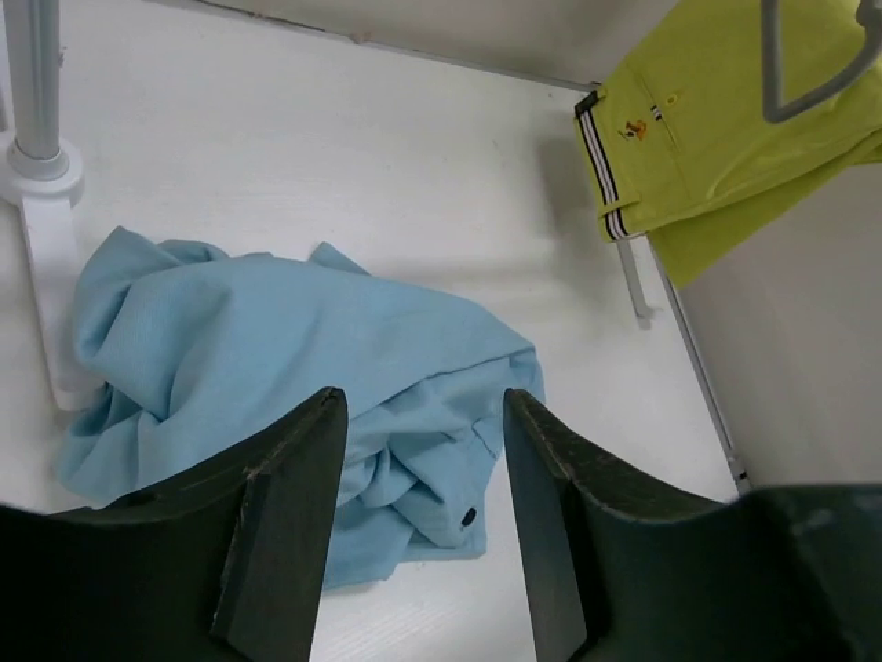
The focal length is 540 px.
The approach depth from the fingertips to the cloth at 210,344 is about 12.2 centimeters.
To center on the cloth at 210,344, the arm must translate left.
